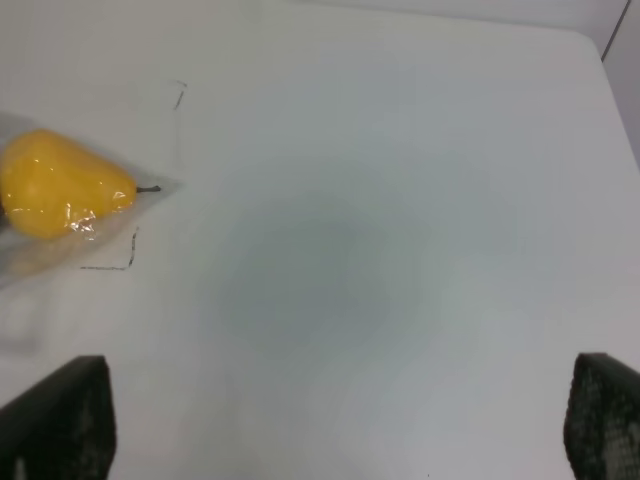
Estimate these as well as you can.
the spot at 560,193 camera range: 0.536 metres
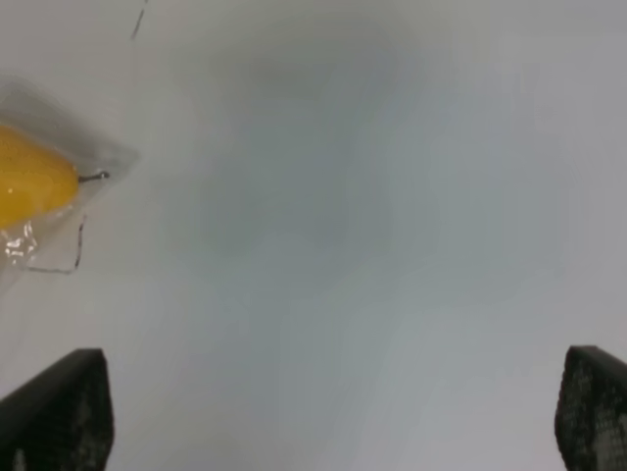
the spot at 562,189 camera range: 0.446 metres
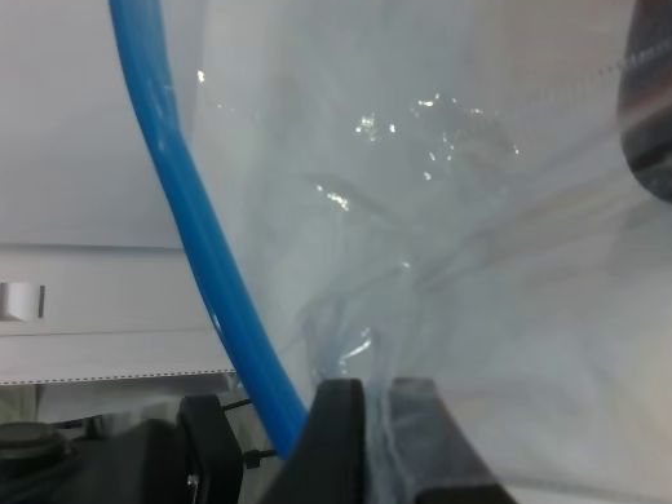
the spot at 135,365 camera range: 1.655 metres
